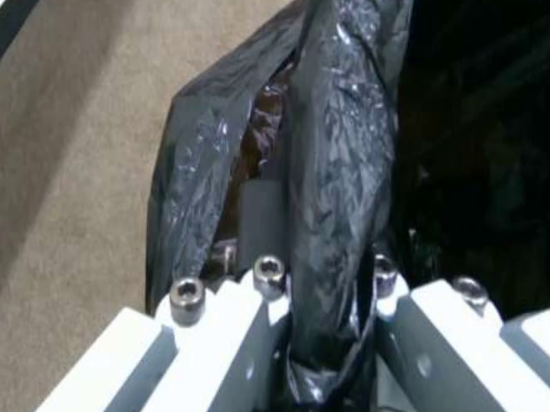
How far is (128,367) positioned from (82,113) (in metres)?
0.64

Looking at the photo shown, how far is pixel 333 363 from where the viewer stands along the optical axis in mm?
92

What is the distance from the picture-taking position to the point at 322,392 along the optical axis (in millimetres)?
91

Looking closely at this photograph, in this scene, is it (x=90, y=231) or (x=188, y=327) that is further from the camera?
(x=90, y=231)

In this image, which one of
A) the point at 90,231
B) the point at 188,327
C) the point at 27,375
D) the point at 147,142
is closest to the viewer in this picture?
the point at 188,327

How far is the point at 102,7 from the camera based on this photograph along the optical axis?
2.343 ft

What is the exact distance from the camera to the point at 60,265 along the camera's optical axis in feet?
1.76

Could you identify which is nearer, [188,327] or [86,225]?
[188,327]

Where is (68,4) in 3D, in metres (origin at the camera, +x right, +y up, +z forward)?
(-0.364, 0.266, 0.692)

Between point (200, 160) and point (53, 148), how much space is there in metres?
0.56

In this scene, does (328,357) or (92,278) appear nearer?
(328,357)

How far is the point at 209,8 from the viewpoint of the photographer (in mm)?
807

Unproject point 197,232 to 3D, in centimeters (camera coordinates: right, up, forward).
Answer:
(-2.2, -0.5, 11.4)

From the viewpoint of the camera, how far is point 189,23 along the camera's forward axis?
77.3cm

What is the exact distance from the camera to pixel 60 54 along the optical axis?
0.65 metres

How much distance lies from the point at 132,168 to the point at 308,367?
583 mm

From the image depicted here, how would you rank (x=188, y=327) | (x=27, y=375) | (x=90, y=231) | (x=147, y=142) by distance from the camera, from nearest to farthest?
(x=188, y=327) < (x=27, y=375) < (x=90, y=231) < (x=147, y=142)

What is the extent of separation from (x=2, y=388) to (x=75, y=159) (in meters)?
0.25

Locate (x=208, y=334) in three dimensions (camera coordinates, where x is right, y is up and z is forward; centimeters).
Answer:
(-1.3, -1.8, 7.9)

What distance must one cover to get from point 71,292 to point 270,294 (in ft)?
1.68

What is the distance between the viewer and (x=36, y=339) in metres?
0.50

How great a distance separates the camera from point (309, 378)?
0.09 m
